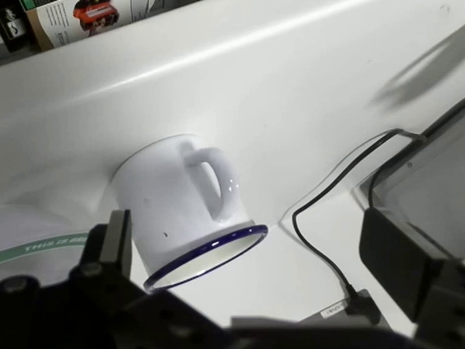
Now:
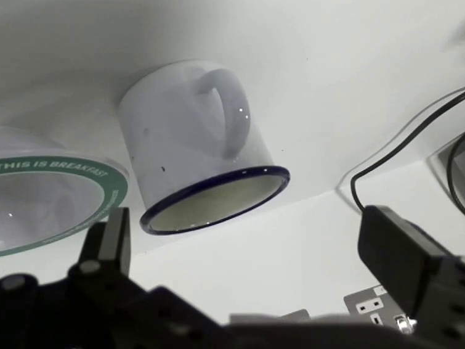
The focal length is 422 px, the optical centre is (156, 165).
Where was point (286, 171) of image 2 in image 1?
[265, 227]
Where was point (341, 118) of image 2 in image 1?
[287, 166]
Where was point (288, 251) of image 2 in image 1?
[243, 286]
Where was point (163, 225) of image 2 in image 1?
[164, 282]
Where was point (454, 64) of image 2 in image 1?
[373, 119]
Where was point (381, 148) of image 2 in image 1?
[316, 186]
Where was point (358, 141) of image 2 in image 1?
[299, 183]
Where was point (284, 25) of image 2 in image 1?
[252, 105]
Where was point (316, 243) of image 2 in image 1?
[267, 275]
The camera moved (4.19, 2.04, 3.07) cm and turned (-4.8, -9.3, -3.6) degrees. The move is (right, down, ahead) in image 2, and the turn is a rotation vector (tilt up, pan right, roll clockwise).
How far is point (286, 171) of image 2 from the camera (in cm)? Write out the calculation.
Same point in image 1: (265, 227)
Lens distortion: small
Corrected for the turn = (265, 227) rotated by (4.8, 9.3, 3.6) degrees = (337, 203)
Disparity in x = 337 - 286 = 51 px
Pixels from centre = 337 - 156 = 181 px
Depth = (focal length × move right - pixels from centre × move ahead) / disparity = (422 × 4.19 - 181 × 3.07) / 51 = (1768.18 - 555.67) / 51 = 1212.51 / 51 = 23.8 cm
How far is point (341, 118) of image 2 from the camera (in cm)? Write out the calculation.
Same point in image 1: (287, 166)
Lens distortion: small
Corrected for the turn = (287, 166) rotated by (4.8, 9.3, 3.6) degrees = (368, 140)
Disparity in x = 368 - 341 = 27 px
Pixels from centre = 368 - 156 = 212 px
Depth = (focal length × move right - pixels from centre × move ahead) / disparity = (422 × 4.19 - 212 × 3.07) / 27 = (1768.18 - 650.84) / 27 = 1117.34 / 27 = 41.4 cm
